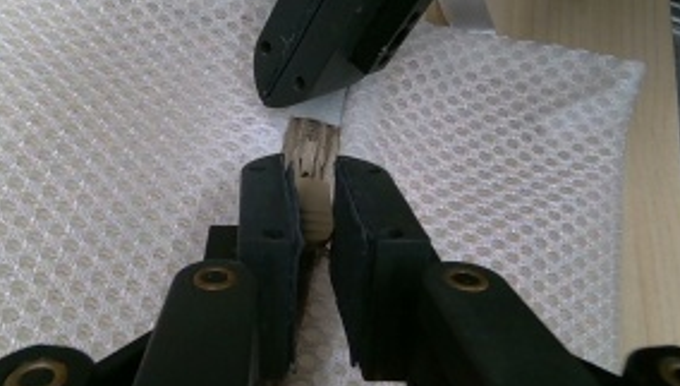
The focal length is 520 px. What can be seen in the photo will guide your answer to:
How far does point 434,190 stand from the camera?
0.129 metres

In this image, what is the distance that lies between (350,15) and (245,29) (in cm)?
4.1

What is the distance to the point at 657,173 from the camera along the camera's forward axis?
15.2 cm

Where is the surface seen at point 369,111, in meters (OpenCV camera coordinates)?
(0.007, -0.020, 0.131)

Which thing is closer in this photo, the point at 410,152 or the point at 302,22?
the point at 302,22

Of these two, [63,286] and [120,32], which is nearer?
[63,286]

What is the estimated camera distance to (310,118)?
0.410ft

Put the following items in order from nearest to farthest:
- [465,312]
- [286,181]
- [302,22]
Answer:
[465,312], [286,181], [302,22]

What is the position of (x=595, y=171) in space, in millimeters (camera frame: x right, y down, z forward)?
(66, -6, 144)

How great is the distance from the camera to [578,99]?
147 millimetres

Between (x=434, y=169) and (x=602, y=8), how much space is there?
83 mm

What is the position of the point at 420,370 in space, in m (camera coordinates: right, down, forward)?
(0.010, 0.022, 0.065)

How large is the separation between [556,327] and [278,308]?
87 millimetres

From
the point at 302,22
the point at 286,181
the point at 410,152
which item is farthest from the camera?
the point at 410,152

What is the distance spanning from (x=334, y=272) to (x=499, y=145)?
2.76 inches

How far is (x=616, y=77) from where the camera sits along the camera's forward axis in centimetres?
14.6

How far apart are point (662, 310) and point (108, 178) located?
13.5 cm

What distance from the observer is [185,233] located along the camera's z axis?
0.108 metres

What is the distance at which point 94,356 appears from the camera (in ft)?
0.309

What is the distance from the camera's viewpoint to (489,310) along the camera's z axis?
0.054 metres

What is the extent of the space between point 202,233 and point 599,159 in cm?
10.5

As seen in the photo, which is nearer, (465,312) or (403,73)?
(465,312)

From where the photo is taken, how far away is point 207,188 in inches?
4.46
